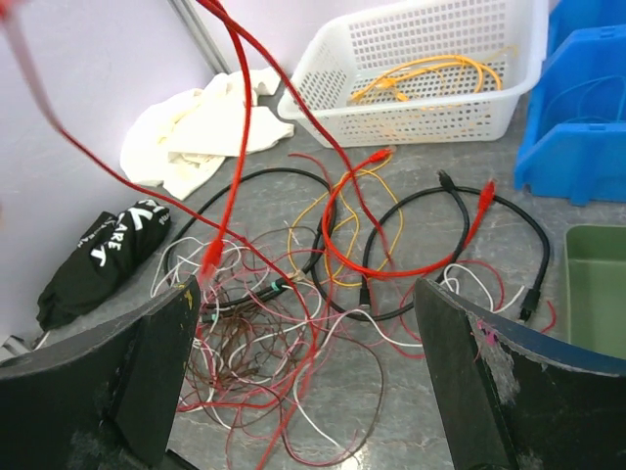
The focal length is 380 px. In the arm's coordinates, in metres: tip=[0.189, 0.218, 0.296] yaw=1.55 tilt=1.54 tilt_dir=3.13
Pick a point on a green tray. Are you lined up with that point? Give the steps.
Green tray: pixel (594, 261)
Where the gripper would land if lowered straight down: (425, 433)
Gap right in the image ~ 0.196 m
Gap up in the image ~ 0.139 m
Image right, in the arm's axes = (cos(yaw), sin(yaw)) = (cos(1.55), sin(1.55)) = (0.021, 1.000)
Image up, in the arm's axes = (-sin(yaw), cos(yaw)) = (-1.000, 0.021)
Move = gap right * image right + gap up * image up = 0.196 * (0.021, 1.000) + 0.139 * (-1.000, 0.021) = (-0.135, 0.199) m
Goal = tip + move = (0.189, 0.218) + (-0.135, 0.199) = (0.054, 0.417) m
Length of the move = sqrt((-0.135)**2 + 0.199**2) = 0.240 m
Lined up (within 0.02 m)? 0.240 >= 0.02, so no
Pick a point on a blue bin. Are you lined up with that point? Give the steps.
Blue bin: pixel (572, 152)
Where the gripper would land if lowered straight down: (425, 433)
Gap right in the image ~ 0.199 m
Gap up in the image ~ 0.217 m
Image right, in the arm's axes = (cos(yaw), sin(yaw)) = (cos(1.55), sin(1.55)) = (0.021, 1.000)
Image up, in the arm's axes = (-sin(yaw), cos(yaw)) = (-1.000, 0.021)
Move = gap right * image right + gap up * image up = 0.199 * (0.021, 1.000) + 0.217 * (-1.000, 0.021) = (-0.213, 0.204) m
Goal = tip + move = (0.189, 0.218) + (-0.213, 0.204) = (-0.024, 0.422) m
Length of the move = sqrt((-0.213)**2 + 0.204**2) = 0.295 m
Lined up (within 0.02 m)? 0.295 >= 0.02, so no
